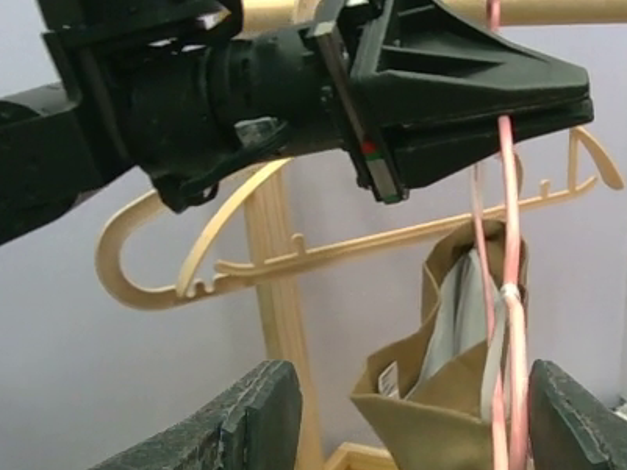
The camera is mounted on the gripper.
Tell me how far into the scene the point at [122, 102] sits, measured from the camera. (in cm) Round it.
Roughly 32 centimeters.
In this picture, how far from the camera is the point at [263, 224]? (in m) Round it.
That's 0.64 meters.
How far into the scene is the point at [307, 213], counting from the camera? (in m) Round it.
The depth is 0.76 meters.
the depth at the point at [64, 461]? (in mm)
Depth: 775 millimeters.
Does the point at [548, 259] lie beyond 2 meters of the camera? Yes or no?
no
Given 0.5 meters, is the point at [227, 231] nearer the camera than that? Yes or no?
no
